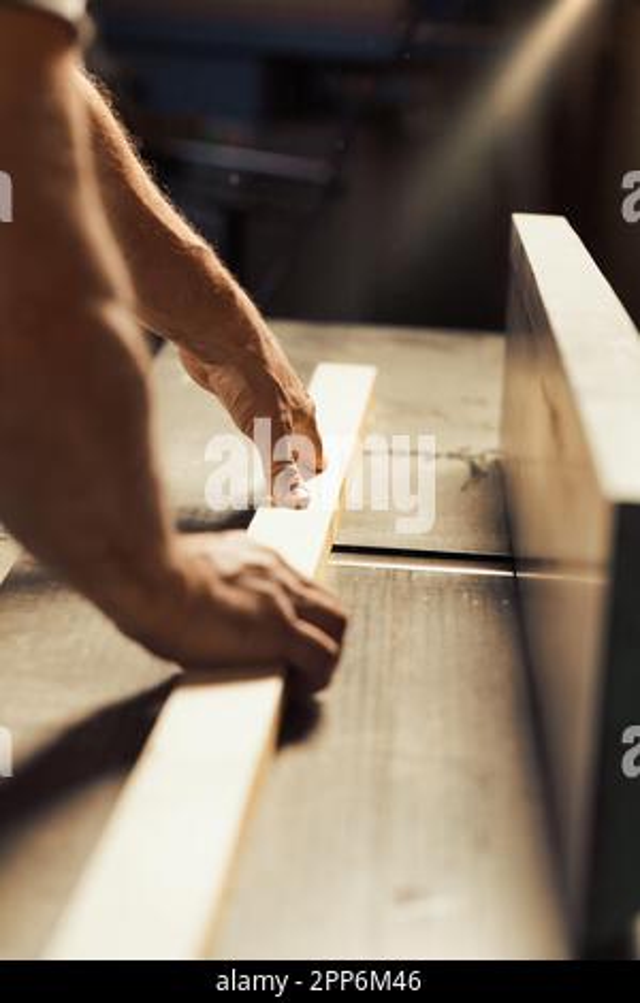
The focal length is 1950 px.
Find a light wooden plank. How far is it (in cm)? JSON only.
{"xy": [205, 754], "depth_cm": 160.9}
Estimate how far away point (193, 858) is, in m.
1.482
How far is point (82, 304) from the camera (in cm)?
150.5
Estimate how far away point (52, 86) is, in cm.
151.1
